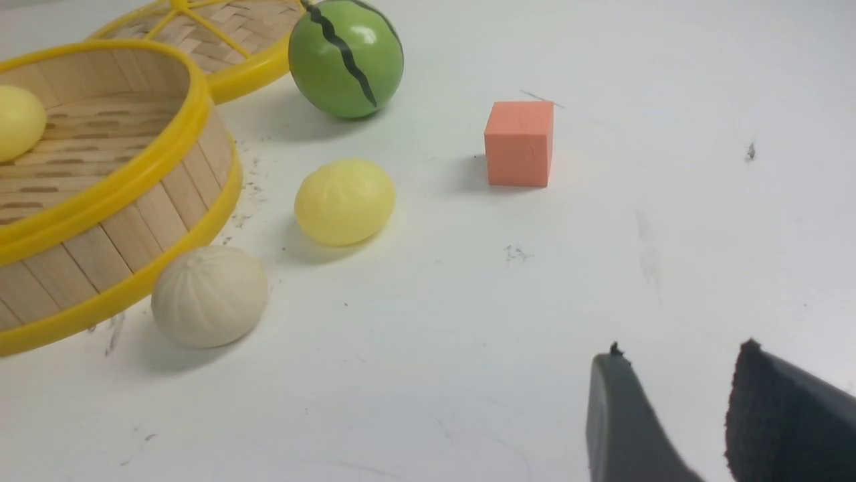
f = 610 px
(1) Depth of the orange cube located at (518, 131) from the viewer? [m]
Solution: 0.316
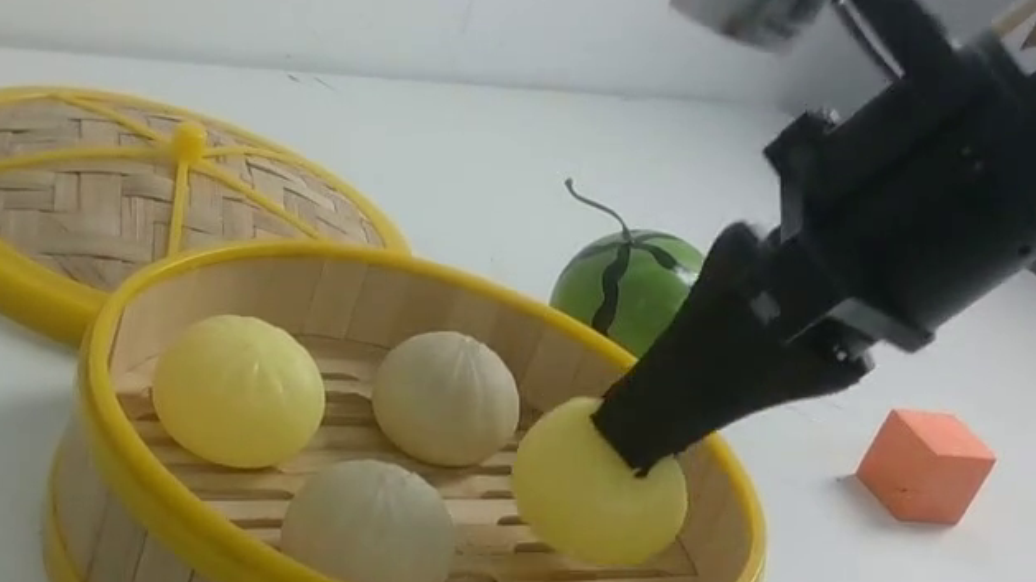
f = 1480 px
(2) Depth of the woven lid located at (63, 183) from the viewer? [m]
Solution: 0.596
